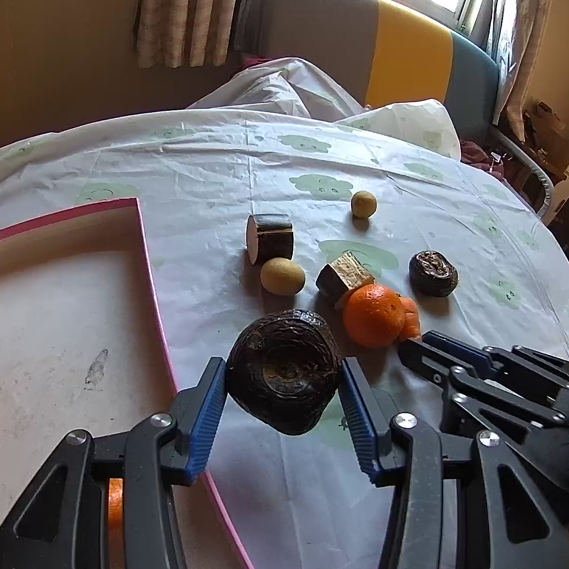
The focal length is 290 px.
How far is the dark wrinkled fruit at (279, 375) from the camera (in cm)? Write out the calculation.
Actual span ≈ 4.9 cm
Edge pixels: (255, 416), (317, 314)
Span in the image = sqrt((317 - 255)^2 + (416 - 314)^2) = 119 px
Depth = focal length * actual span / span in the image = 290 * 4.9 / 119 = 11.9 cm
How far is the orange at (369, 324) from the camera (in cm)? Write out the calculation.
Actual span ≈ 3.8 cm
Edge pixels: (359, 344), (388, 288)
Span in the image = sqrt((388 - 359)^2 + (344 - 288)^2) = 63 px
Depth = focal length * actual span / span in the image = 290 * 3.8 / 63 = 17.5 cm
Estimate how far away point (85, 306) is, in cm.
15.6
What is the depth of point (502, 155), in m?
1.14
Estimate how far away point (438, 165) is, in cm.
40.2
